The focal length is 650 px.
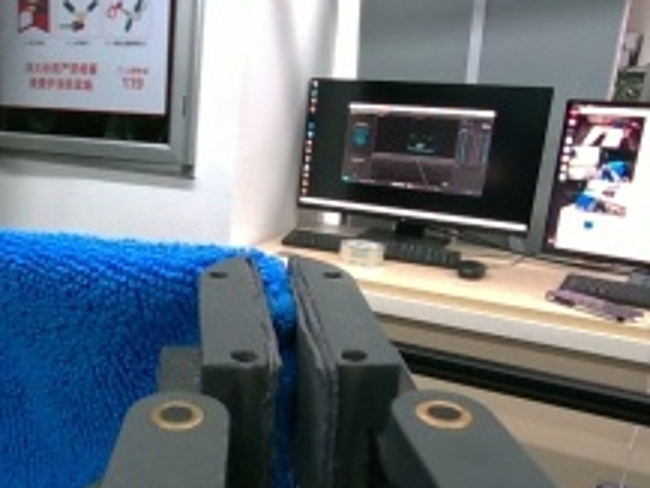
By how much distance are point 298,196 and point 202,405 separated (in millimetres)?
1837

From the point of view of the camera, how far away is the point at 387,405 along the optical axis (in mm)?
81

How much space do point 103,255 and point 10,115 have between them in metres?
1.72

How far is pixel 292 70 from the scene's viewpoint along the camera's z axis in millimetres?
1719

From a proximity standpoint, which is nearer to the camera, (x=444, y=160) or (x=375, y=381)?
(x=375, y=381)

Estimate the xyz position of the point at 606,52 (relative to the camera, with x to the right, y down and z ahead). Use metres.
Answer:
(0.688, -0.476, 1.781)

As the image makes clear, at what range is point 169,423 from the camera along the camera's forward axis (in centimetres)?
6.6

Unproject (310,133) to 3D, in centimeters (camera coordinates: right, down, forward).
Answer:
(-4.8, -31.2, 187.0)

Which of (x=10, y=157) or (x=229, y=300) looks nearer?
(x=229, y=300)

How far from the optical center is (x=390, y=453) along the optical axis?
74mm

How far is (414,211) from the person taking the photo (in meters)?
1.81

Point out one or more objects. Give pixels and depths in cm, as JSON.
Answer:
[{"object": "towel", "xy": [13, 372], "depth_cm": 15.1}]

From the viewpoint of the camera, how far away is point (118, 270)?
131 millimetres

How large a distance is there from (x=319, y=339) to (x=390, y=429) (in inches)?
0.68

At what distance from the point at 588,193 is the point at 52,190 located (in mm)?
1312

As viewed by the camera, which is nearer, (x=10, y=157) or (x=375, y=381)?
(x=375, y=381)

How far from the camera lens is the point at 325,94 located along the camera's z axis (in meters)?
1.84

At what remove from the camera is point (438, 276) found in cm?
152.5
